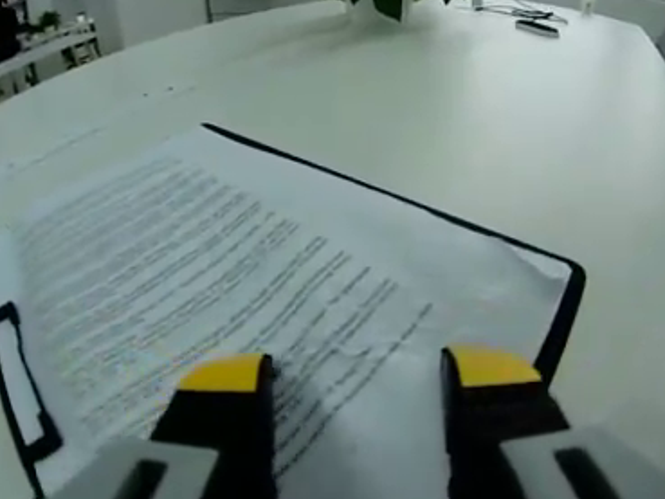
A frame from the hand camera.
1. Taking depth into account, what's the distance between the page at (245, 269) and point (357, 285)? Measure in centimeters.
4.9 centimeters
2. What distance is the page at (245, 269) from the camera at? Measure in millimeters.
162 millimeters
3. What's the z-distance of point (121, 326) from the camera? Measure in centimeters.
14.1 centimeters
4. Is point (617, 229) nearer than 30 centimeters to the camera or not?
Yes
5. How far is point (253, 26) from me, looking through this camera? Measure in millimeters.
777 millimeters
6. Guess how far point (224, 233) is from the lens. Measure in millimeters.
182 millimeters
